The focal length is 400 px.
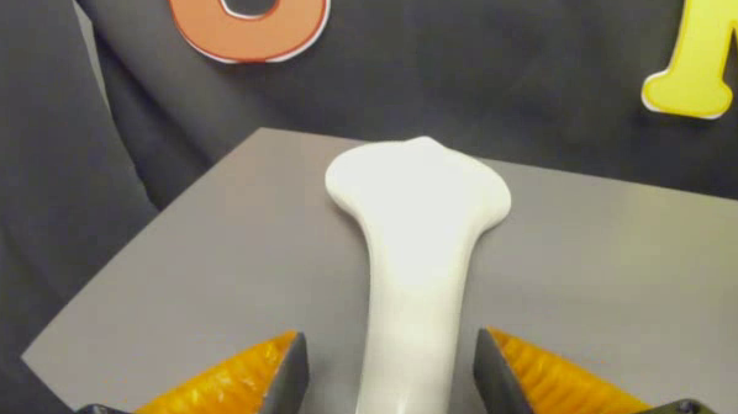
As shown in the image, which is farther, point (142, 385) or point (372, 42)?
point (372, 42)

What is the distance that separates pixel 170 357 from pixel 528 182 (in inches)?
7.60

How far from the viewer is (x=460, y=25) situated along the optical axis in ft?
0.985

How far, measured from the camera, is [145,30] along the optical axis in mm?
392

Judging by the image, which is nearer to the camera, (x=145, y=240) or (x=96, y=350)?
(x=96, y=350)

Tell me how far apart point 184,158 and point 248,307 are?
18.59 inches

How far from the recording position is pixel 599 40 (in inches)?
10.54

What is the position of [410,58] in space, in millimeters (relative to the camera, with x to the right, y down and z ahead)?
(36, -154, 337)

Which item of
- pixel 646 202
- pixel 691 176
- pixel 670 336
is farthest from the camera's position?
pixel 691 176

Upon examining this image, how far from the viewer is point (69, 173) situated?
1.602ft

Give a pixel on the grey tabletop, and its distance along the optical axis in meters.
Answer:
(655, 287), 0.132 meters

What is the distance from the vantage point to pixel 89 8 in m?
0.382

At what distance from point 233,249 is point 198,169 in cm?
43.1

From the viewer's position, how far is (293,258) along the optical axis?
6.78 inches

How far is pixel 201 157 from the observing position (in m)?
0.524

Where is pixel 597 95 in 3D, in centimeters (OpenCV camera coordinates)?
(20.9, -11.5, 30.6)

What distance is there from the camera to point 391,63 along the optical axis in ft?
1.135

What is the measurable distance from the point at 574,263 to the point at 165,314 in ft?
0.573

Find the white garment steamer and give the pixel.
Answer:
(410, 312)
